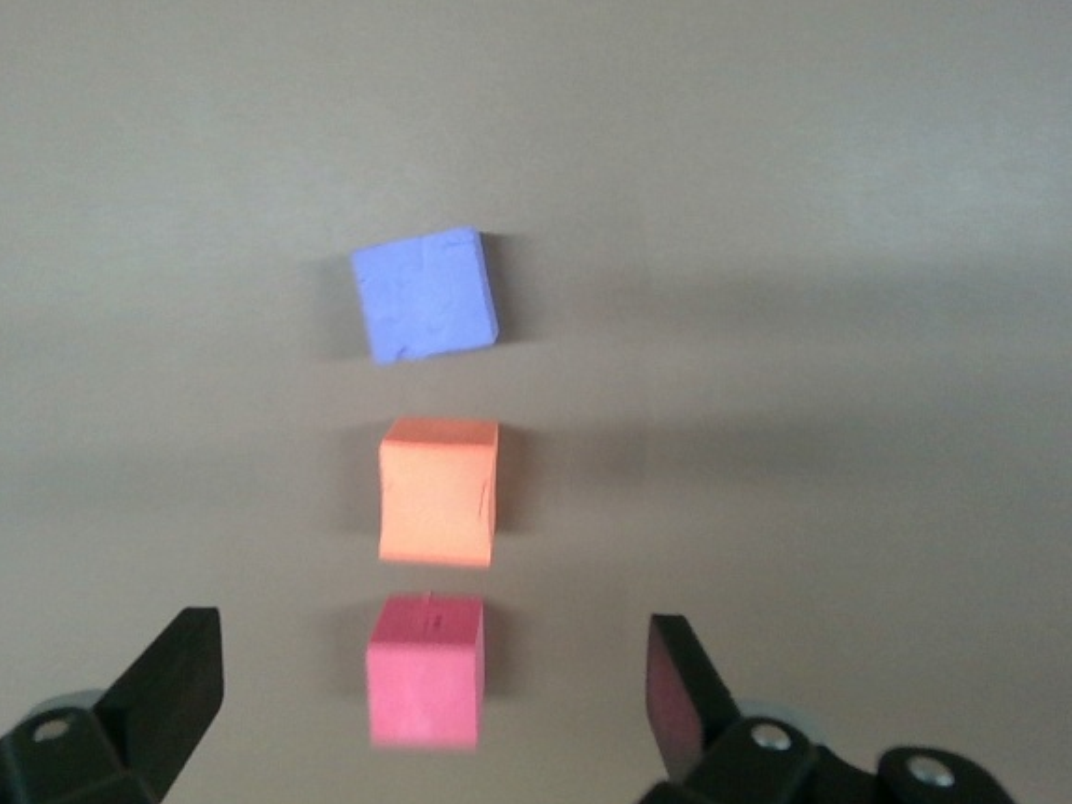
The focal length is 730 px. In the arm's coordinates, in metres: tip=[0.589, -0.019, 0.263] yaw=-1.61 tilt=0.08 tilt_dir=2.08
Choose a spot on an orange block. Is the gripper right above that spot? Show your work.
Orange block: at (435, 461)
Where the gripper would land: (490, 449)
Gap right in the picture ≈ -0.028 m
Gap up in the picture ≈ -0.005 m
Picture right, in the arm's axes = (cos(yaw), sin(yaw)) = (cos(-1.61), sin(-1.61)) = (-0.039, -0.999)
Picture up, in the arm's axes = (-sin(yaw), cos(yaw)) = (0.999, -0.039)
Move = gap right × picture right + gap up × picture up = -0.028 × (-0.039, -0.999) + (-0.005) × (0.999, -0.039) = (-0.004, 0.028) m
New position = tip + move = (0.589, -0.019) + (-0.004, 0.028) = (0.585, 0.009) m
Distance to move = √((-0.004)² + 0.028²) = 0.028 m
Lined up (within 0.02 m)? 0.028 ≥ 0.02, so no
